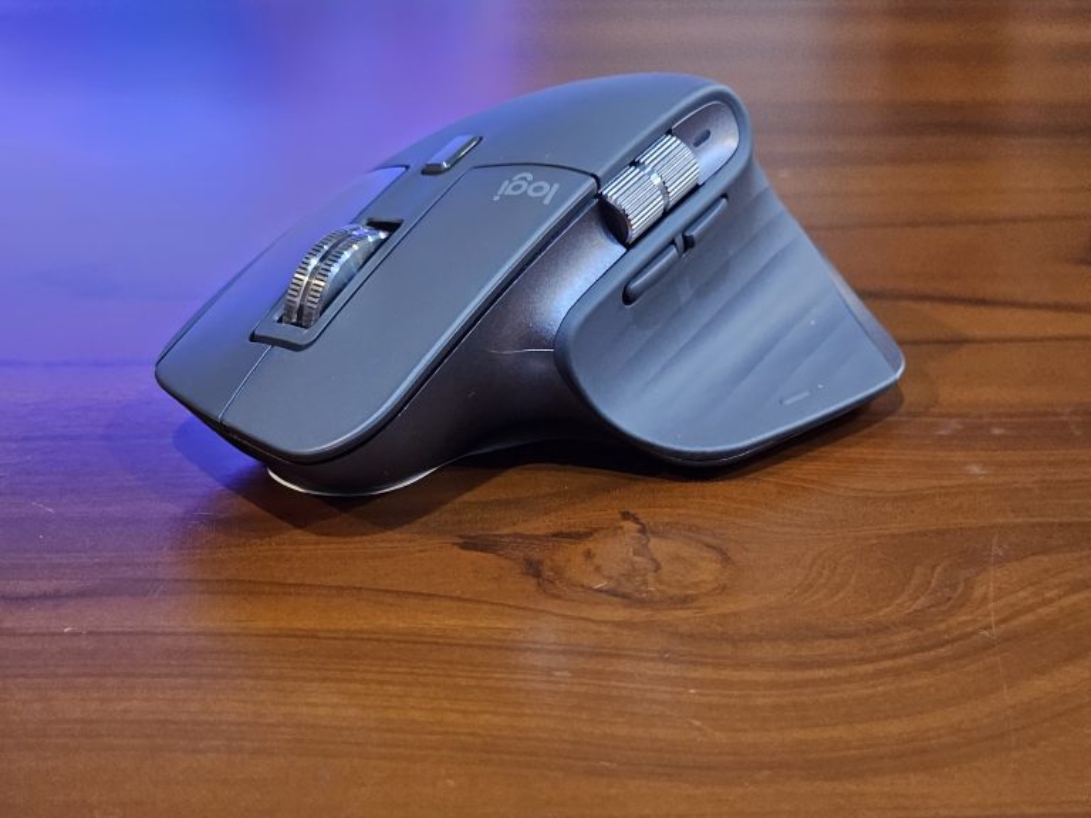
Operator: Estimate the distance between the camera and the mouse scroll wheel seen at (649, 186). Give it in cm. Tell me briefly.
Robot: Somewhere near 30.0 cm.
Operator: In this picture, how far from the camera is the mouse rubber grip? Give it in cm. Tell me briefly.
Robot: About 31.0 cm from the camera.
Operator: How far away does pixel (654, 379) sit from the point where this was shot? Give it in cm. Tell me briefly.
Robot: I'd say 30.1 cm.
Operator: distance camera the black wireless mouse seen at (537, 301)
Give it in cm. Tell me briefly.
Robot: It's roughly 29.1 cm from the lens.
